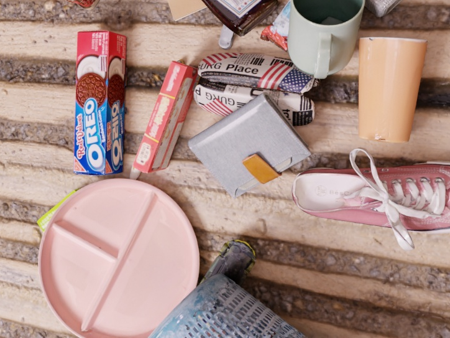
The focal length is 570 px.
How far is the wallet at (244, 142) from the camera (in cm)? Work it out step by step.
Edges: (209, 172), (289, 122)
Real size ~ 12.2 cm
Size in pixels = sqrt((289 - 209)**2 + (172 - 122)**2) = 94 px
Distance from the camera = focal length * real size / size in pixels = 570 * 12.2 / 94 = 74.0 cm
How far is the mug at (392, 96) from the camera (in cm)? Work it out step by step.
Edges: (393, 37), (391, 142)
Real size ~ 12.7 cm
Size in pixels = sqrt((393 - 391)**2 + (142 - 37)**2) = 105 px
Distance from the camera = focal length * real size / size in pixels = 570 * 12.7 / 105 = 68.9 cm
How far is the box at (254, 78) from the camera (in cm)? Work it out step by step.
Edges: (193, 90), (314, 106)
Real size ~ 16.1 cm
Size in pixels = sqrt((314 - 193)**2 + (106 - 90)**2) = 122 px
Distance from the camera = focal length * real size / size in pixels = 570 * 16.1 / 122 = 75.2 cm
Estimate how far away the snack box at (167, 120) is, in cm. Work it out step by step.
Edges: (178, 61), (135, 179)
Real size ~ 17.1 cm
Size in pixels = sqrt((178 - 135)**2 + (179 - 61)**2) = 126 px
Distance from the camera = focal length * real size / size in pixels = 570 * 17.1 / 126 = 77.4 cm
